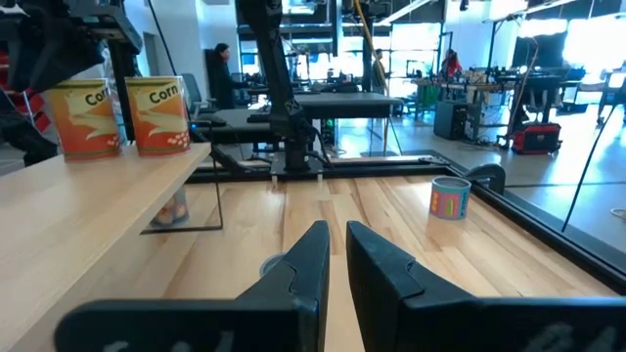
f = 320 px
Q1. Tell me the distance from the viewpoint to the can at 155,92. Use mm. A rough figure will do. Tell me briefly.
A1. Its depth is about 381 mm.

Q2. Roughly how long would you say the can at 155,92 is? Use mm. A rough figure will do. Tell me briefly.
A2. Best guess, 96 mm.

